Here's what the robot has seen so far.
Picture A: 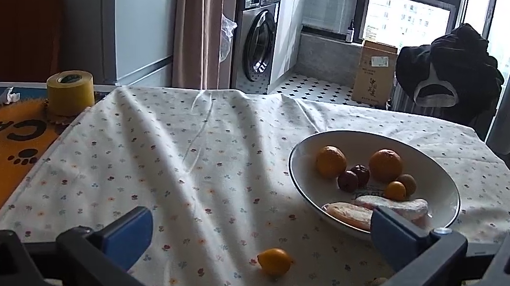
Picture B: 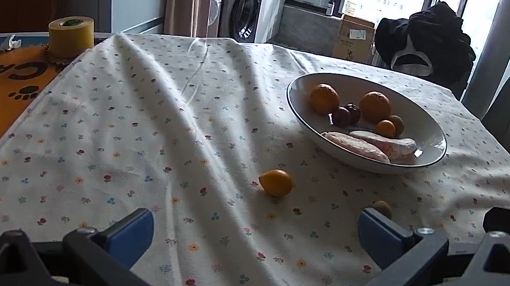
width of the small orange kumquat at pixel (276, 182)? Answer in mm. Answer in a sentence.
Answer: In reality, the small orange kumquat at pixel (276, 182) is 28 millimeters wide.
